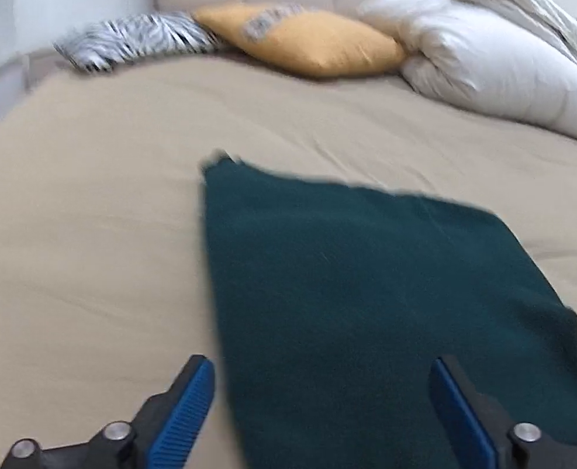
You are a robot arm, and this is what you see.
| range the point at (324,79) to the yellow cushion seen at (302,40) | 9 cm |
| zebra-print pillow (x, y) | (132,40) |
| the point at (338,75) z-depth | 65 cm |
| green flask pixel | Not found |
| pixel of the bundled white duvet | (495,52) |
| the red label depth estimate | Not in frame |
